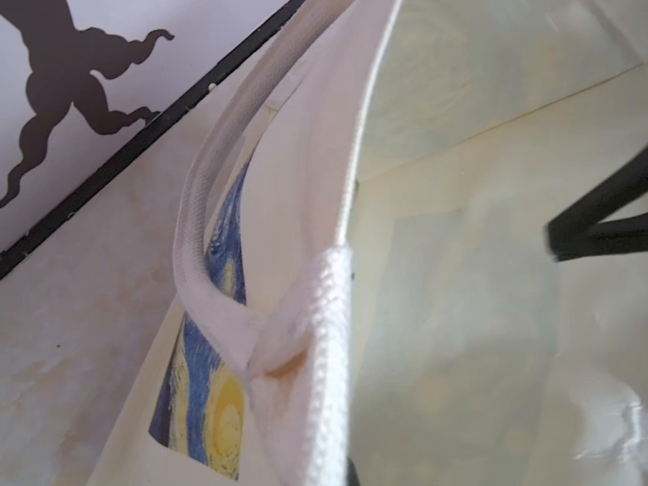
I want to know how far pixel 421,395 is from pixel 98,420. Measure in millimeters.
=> roughly 274mm
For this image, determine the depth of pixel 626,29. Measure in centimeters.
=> roughly 23.0cm
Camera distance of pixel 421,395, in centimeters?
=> roughly 31.7cm
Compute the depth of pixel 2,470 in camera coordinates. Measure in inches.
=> roughly 13.1in
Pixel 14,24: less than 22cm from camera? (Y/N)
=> N
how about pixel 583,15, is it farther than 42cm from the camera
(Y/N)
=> N
